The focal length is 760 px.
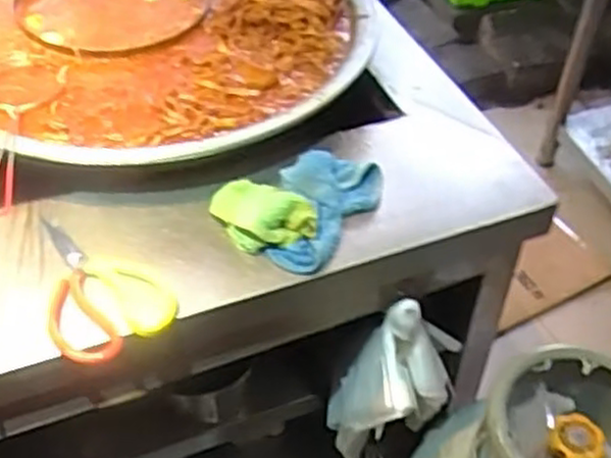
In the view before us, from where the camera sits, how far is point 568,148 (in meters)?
2.024

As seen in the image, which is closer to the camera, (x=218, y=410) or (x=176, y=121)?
(x=176, y=121)

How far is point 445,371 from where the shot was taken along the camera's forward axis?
2.979ft

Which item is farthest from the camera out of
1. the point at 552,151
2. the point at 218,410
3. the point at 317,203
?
the point at 552,151

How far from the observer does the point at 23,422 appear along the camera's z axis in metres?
0.718

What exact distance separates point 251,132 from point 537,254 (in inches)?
41.29

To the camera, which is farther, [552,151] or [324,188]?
[552,151]

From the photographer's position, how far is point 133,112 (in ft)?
2.780

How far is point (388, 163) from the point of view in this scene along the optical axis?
87.9 centimetres

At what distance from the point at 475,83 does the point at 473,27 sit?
0.195 m

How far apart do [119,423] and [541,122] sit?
66.03 inches

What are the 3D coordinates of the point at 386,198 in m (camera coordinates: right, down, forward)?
(0.089, -0.034, 0.840)

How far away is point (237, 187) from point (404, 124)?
0.250 meters

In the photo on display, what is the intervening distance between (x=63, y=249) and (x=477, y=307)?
1.602 ft

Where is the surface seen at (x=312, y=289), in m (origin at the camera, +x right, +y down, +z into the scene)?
(0.007, 0.059, 0.746)

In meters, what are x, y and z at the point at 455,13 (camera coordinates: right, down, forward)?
(0.493, -0.708, 2.478)

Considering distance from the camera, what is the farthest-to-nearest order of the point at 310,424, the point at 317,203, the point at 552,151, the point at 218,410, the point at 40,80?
1. the point at 552,151
2. the point at 310,424
3. the point at 218,410
4. the point at 40,80
5. the point at 317,203

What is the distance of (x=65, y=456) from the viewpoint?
0.985 meters

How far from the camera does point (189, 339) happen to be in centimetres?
72.0

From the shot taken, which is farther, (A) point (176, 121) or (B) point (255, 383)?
(B) point (255, 383)

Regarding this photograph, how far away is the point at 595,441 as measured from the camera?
0.768 meters

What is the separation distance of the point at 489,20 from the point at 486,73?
0.216m

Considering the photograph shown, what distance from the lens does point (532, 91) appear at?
2422mm
